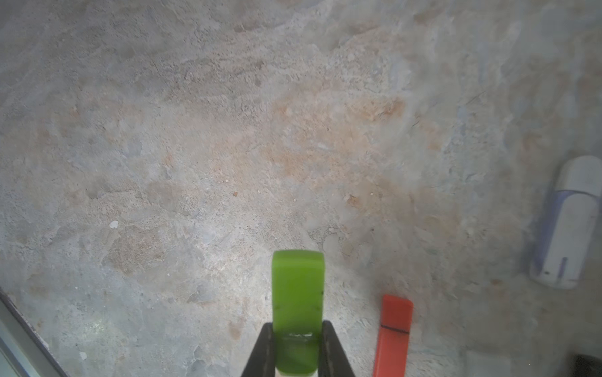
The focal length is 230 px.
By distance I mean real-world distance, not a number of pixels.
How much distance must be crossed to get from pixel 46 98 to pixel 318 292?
0.326 meters

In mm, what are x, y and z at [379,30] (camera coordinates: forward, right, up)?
(166, 55, 103)

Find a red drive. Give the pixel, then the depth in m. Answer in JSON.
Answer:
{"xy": [393, 342], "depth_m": 0.135}

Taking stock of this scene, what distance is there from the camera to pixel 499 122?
145 millimetres

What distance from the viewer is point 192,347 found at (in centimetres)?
16.8

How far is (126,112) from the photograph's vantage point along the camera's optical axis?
206 mm

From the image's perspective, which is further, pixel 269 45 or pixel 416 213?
pixel 269 45

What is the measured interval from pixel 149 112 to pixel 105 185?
0.073 meters

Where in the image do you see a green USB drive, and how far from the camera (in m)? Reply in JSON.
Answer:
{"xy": [297, 289], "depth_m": 0.081}

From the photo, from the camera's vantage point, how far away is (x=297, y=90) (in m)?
0.174

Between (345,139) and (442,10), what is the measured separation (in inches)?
3.93

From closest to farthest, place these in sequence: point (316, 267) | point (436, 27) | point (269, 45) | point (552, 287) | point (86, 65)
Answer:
point (316, 267) < point (552, 287) < point (436, 27) < point (269, 45) < point (86, 65)

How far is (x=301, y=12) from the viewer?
7.10 inches

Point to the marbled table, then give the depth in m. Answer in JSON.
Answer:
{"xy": [156, 128], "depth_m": 0.197}

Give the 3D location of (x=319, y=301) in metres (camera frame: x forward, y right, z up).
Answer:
(0.082, 0.007, -0.039)

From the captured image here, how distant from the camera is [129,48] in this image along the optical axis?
0.213 metres

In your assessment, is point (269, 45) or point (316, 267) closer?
point (316, 267)

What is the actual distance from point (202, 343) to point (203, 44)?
0.739ft

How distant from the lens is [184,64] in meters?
0.198

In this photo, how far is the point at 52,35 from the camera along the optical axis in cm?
23.6
